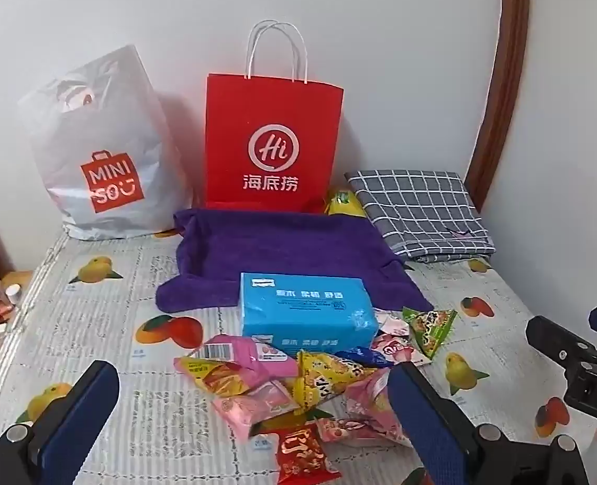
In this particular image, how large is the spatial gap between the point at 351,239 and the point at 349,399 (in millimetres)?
346

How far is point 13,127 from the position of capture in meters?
0.434

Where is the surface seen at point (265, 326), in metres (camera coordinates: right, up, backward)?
(-0.033, -0.086, -0.322)

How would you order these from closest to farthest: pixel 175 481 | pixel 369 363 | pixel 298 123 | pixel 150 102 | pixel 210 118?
pixel 175 481, pixel 369 363, pixel 150 102, pixel 210 118, pixel 298 123

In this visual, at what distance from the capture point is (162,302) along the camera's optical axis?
0.370 meters

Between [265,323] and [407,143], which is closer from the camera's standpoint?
[265,323]

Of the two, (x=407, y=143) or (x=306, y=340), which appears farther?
(x=407, y=143)

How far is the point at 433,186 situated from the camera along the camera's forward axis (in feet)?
2.357

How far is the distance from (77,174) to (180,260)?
0.768 feet

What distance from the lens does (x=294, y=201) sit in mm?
588

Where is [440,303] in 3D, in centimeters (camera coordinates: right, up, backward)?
(23.7, -9.4, -49.1)

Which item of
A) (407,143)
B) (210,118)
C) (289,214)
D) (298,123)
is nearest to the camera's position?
(210,118)

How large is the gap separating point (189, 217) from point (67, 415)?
0.490 m

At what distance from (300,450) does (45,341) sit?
0.323 meters

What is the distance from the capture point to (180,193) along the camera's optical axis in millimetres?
520

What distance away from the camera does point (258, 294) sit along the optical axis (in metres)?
0.352

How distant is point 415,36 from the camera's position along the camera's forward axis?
561 mm

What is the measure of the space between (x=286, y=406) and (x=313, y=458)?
0.200 ft

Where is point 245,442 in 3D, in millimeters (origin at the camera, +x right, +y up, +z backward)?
(-44, -183, -252)

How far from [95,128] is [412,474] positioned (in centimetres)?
58.0

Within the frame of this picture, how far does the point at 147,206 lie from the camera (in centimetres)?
48.1

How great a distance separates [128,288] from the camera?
400 mm

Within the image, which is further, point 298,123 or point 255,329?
point 298,123
